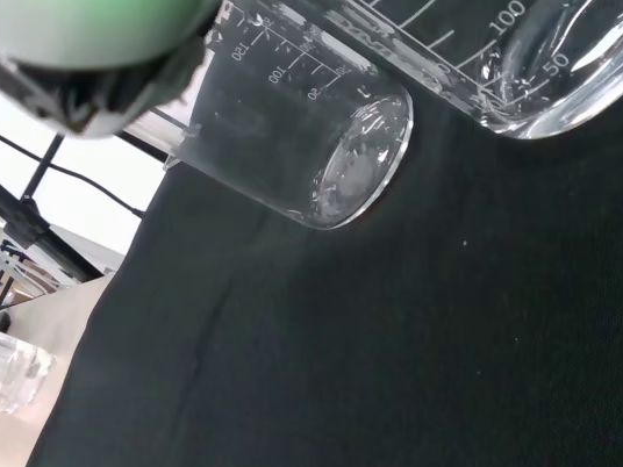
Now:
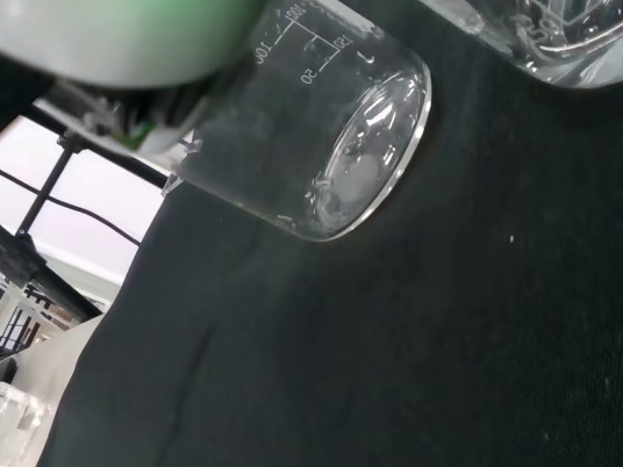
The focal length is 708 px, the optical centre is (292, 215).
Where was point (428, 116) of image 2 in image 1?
[410, 137]
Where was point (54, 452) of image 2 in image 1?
[71, 395]
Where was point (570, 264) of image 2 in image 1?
[501, 263]
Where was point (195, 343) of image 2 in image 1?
[211, 305]
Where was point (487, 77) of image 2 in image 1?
[454, 115]
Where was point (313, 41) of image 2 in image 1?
[319, 67]
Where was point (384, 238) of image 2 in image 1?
[373, 232]
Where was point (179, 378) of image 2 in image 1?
[197, 333]
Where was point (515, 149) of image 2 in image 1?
[471, 176]
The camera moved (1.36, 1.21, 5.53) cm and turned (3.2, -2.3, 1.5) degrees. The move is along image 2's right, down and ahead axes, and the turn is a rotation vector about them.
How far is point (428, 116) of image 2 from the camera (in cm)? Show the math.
In image 1: (410, 137)
Lens distortion: small
Without the rotation = (410, 137) rotated by (-3.2, 2.3, -1.5) degrees = (437, 173)
Parallax in y = 173 − 116 = 57 px
Pixels from centre = 173 − 215 = -42 px
Depth = (focal length × move down − pixels from centre × move ahead) / parallax = (708 × 1.21 − (-42) × 5.53) / 57 = (856.68 − (-232.26)) / 57 = 1088.94 / 57 = 19.1 cm
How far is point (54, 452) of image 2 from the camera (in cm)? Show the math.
In image 1: (71, 395)
Lens distortion: small
Without the rotation = (71, 395) rotated by (-3.2, 2.3, -1.5) degrees = (104, 441)
Parallax in x = 104 − 54 = 50 px
Pixels from centre = 104 − 292 = -188 px
Depth = (focal length × move right − pixels from centre × move ahead) / parallax = (708 × 1.36 − (-188) × 5.53) / 50 = (962.88 − (-1039.64)) / 50 = 2002.52 / 50 = 40.1 cm
